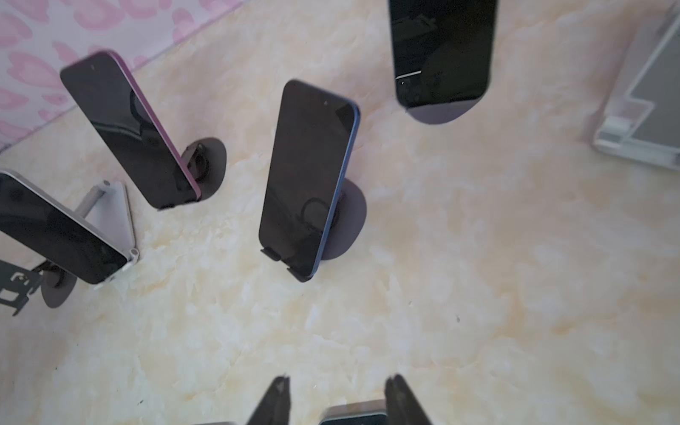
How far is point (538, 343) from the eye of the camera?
0.685ft

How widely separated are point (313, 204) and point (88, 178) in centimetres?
44.2

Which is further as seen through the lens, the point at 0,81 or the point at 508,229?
the point at 0,81

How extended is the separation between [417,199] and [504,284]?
0.096 metres

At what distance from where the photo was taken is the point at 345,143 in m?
0.212

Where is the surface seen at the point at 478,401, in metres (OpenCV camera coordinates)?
(0.105, 0.134, 0.211)

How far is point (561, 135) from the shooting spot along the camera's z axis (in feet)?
0.791

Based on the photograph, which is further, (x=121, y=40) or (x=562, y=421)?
(x=121, y=40)

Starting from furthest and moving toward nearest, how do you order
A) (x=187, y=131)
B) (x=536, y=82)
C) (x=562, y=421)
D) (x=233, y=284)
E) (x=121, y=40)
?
1. (x=121, y=40)
2. (x=187, y=131)
3. (x=233, y=284)
4. (x=536, y=82)
5. (x=562, y=421)

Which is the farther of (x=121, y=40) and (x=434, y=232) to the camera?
(x=121, y=40)

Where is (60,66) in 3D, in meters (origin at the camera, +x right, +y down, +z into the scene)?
(-0.475, -0.232, 0.491)

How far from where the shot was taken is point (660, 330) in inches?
7.46

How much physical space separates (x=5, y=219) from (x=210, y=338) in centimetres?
25.4

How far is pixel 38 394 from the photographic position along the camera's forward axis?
373mm

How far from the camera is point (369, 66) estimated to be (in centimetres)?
32.4

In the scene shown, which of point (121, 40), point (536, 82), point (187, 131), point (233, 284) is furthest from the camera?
point (121, 40)

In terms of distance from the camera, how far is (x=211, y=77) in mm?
411

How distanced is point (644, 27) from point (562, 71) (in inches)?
2.29

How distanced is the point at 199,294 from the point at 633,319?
38.6 centimetres

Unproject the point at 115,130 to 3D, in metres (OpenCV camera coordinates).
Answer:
(-0.227, -0.077, 0.289)

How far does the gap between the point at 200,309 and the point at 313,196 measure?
197 mm

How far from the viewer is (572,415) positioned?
19.2 cm

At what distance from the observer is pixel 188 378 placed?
0.300 meters
